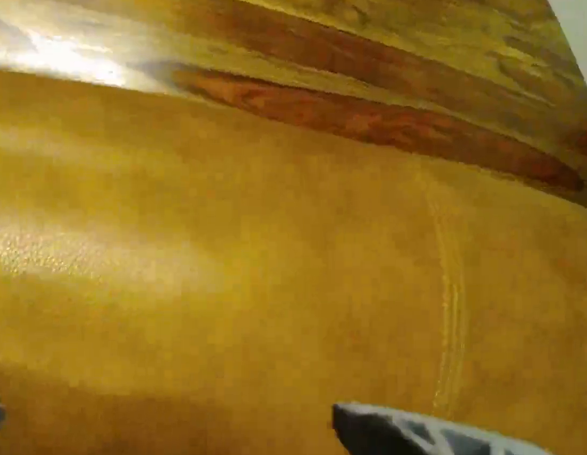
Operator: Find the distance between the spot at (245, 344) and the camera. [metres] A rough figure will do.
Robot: Estimated at 0.25 metres.
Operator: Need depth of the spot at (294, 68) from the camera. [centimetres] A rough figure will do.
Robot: It's 66 centimetres away.
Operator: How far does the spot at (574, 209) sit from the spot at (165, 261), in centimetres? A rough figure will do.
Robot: Close to 34 centimetres.
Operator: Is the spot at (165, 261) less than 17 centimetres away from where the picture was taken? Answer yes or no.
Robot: no
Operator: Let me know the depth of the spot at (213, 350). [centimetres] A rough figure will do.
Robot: Maybe 24 centimetres.
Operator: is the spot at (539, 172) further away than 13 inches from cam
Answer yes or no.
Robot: yes
